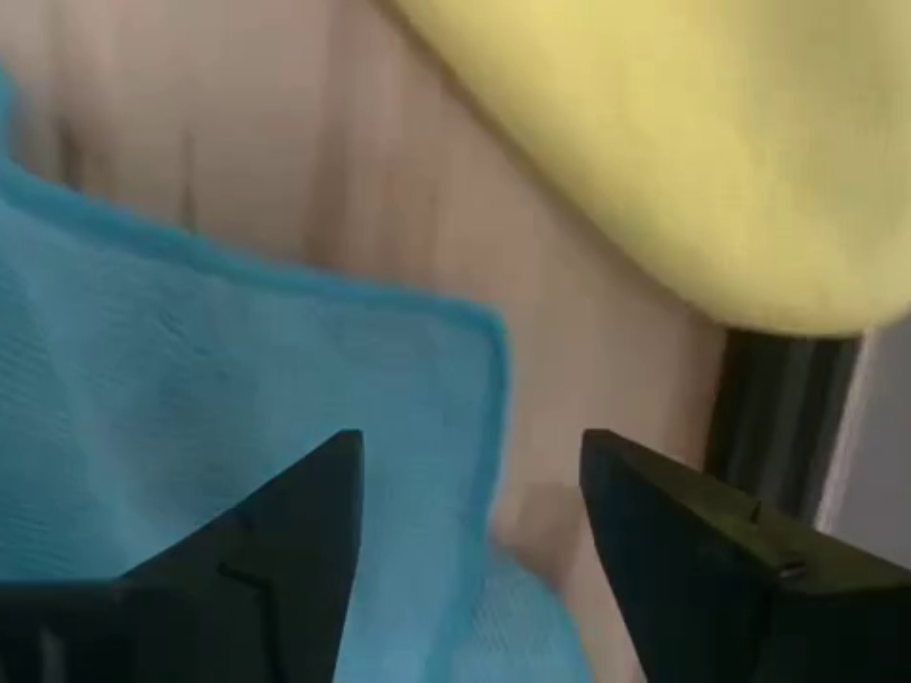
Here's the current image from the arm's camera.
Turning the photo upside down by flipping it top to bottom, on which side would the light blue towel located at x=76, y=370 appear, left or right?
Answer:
left
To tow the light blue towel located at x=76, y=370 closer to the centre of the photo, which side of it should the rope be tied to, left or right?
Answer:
right
